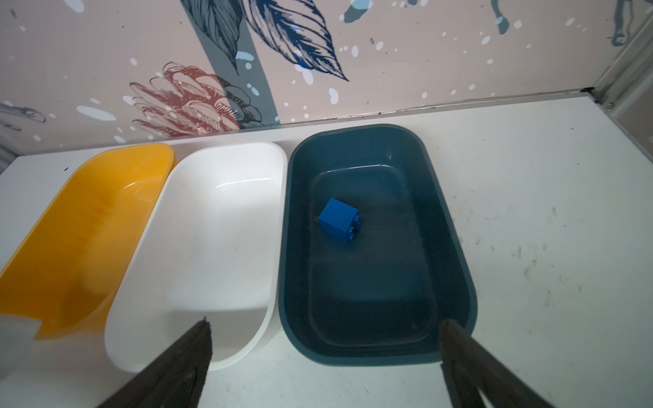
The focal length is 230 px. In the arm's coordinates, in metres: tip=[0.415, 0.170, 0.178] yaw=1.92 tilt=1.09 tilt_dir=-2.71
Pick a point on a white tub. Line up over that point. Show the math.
White tub: pixel (202, 269)
Spot straight below the gripper: (345, 351)
Gap right in the picture ≈ -0.183 m
Gap up in the picture ≈ 0.091 m
Picture right, in the arm's axes = (cos(yaw), sin(yaw)) = (cos(1.92), sin(1.92)) = (-0.342, 0.940)
Picture up, in the arm's axes = (-sin(yaw), cos(yaw)) = (-0.940, -0.342)
Move = gap right × picture right + gap up × picture up = -0.183 × (-0.342, 0.940) + 0.091 × (-0.940, -0.342) = (-0.023, -0.203) m
Target = tip + move = (0.415, 0.170) + (-0.023, -0.203) = (0.392, -0.033) m
Length of the move = √((-0.023)² + (-0.203)²) = 0.204 m
Lined up before moving (within 0.02 m)? 0.204 ≥ 0.02, so no
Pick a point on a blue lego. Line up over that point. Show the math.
Blue lego: pixel (338, 218)
Spot straight below the gripper: (345, 351)
Gap right in the picture ≈ -0.002 m
Gap up in the picture ≈ 0.126 m
Picture right, in the arm's axes = (cos(yaw), sin(yaw)) = (cos(1.92), sin(1.92)) = (-0.342, 0.940)
Picture up, in the arm's axes = (-sin(yaw), cos(yaw)) = (-0.940, -0.342)
Move = gap right × picture right + gap up × picture up = -0.002 × (-0.342, 0.940) + 0.126 × (-0.940, -0.342) = (-0.118, -0.045) m
Target = tip + move = (0.415, 0.170) + (-0.118, -0.045) = (0.297, 0.125) m
Length of the move = √((-0.118)² + (-0.045)²) = 0.126 m
Lined up before moving (within 0.02 m)? 0.126 ≥ 0.02, so no
